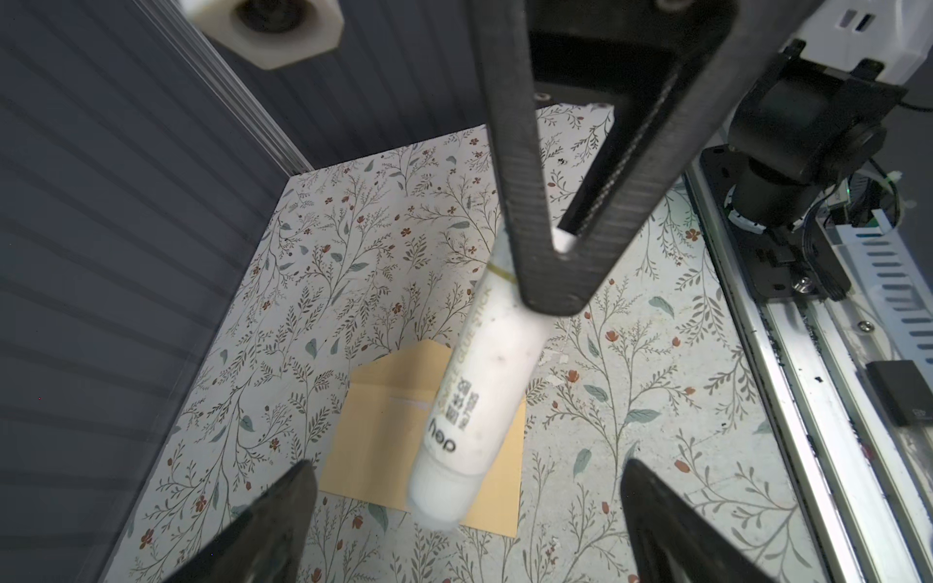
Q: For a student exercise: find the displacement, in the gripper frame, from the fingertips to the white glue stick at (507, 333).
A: right by 1.2 centimeters; up by 3.8 centimeters; forward by 1.3 centimeters
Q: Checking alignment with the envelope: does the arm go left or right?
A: left
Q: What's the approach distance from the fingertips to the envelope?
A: approximately 23.6 centimeters
